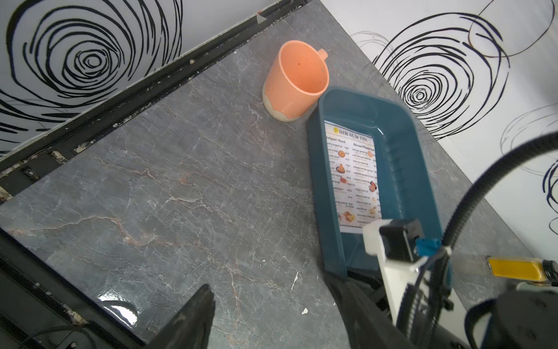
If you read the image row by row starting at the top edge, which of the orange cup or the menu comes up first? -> The orange cup
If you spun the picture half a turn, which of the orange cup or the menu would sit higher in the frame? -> The menu
